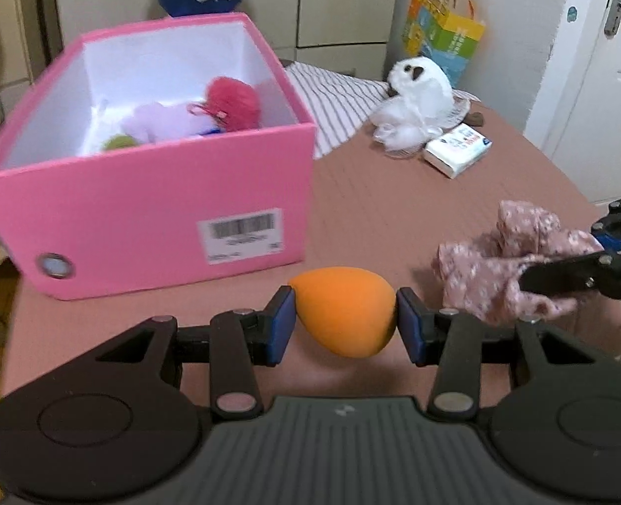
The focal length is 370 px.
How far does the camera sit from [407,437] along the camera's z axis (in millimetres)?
53

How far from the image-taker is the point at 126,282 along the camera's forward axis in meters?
0.222

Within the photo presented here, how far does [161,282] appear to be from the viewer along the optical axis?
23.1 centimetres

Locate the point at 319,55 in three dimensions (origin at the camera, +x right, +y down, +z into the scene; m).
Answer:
(0.019, -0.618, 1.052)

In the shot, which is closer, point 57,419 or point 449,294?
point 57,419

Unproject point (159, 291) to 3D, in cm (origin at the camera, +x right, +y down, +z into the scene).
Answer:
(-10.1, 2.8, 23.5)

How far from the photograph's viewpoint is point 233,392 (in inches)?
2.69

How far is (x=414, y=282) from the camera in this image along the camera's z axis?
25.4cm

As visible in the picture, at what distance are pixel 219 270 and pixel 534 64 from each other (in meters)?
0.754

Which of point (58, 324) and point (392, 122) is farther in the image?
point (392, 122)

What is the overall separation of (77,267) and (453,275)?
23.2 centimetres

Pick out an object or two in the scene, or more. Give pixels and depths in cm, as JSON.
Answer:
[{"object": "orange egg-shaped sponge", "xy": [344, 317], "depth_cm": 13.8}, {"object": "red pompom", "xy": [232, 104], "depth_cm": 32.1}, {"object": "pink box", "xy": [150, 195], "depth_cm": 17.9}, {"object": "lilac plush", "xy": [160, 126], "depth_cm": 31.6}, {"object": "tissue pack", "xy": [458, 148], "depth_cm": 34.4}, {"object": "white plush toy", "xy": [415, 99], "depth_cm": 32.8}]

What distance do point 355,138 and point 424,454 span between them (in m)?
0.364

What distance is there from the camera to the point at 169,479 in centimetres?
4.6

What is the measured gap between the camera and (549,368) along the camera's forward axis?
0.064m

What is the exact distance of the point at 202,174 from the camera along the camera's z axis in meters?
0.180

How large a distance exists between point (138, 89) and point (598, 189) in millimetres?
1297

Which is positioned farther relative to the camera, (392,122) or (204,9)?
(204,9)
